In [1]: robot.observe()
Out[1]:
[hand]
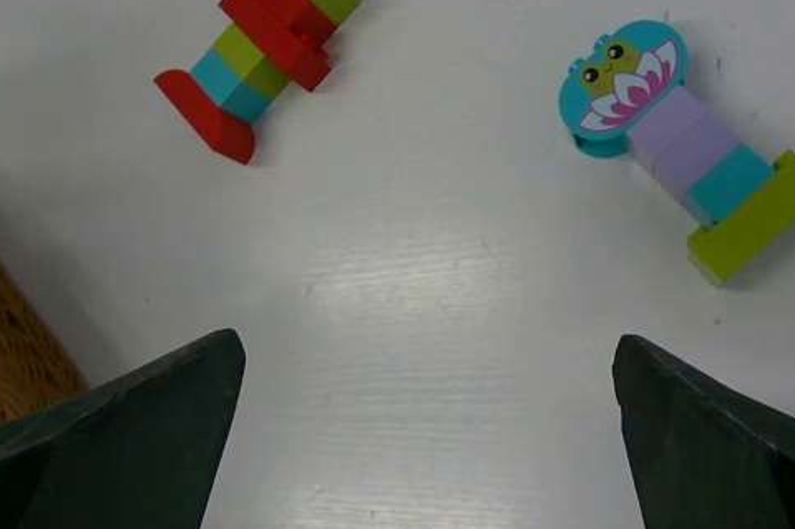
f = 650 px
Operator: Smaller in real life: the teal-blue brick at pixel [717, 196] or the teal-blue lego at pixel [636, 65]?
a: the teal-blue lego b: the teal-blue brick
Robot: b
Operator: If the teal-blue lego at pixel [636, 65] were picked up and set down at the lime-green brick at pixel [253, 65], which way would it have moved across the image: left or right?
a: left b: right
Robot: a
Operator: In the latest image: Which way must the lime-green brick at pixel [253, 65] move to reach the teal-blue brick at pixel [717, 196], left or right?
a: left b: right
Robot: b
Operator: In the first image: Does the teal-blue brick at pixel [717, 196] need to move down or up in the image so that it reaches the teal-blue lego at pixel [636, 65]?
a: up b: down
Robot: a
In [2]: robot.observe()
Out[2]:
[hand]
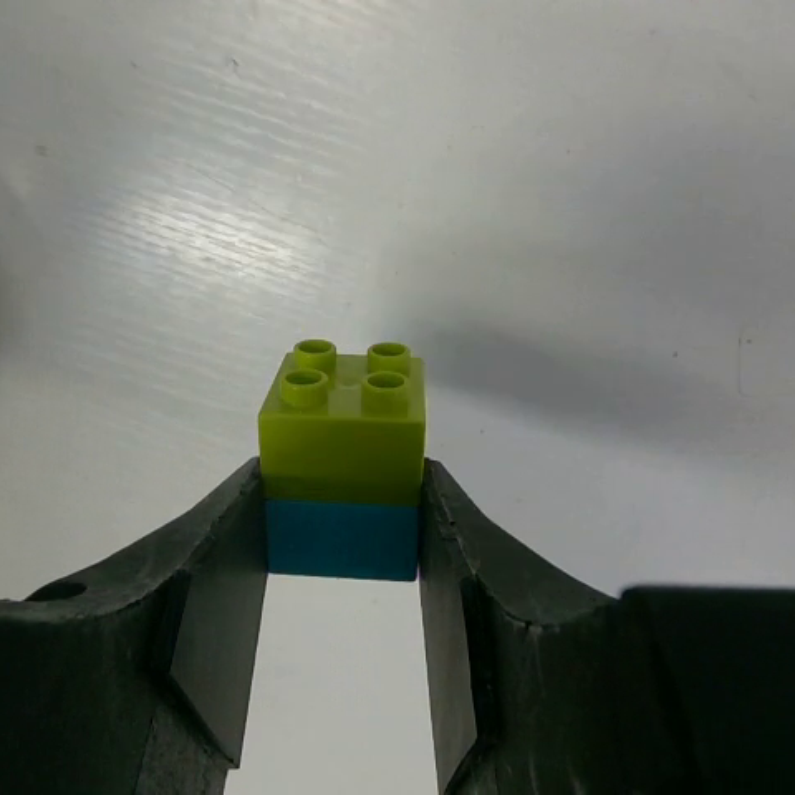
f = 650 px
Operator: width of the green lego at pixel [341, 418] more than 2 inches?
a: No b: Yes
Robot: a
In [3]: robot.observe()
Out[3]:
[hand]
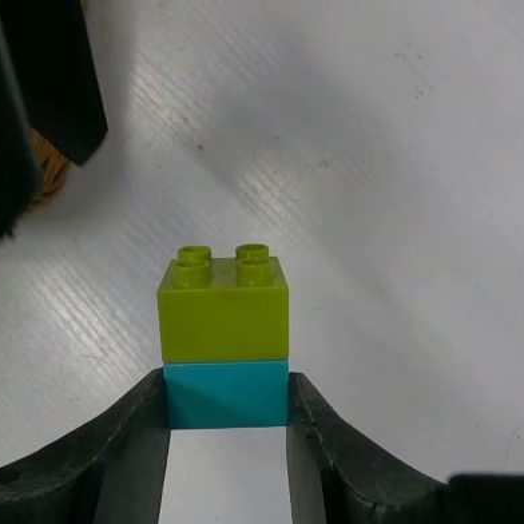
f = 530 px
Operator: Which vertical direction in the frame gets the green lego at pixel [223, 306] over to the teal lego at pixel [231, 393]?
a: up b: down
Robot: b
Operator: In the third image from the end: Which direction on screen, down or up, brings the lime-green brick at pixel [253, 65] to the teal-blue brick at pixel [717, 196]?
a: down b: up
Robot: a
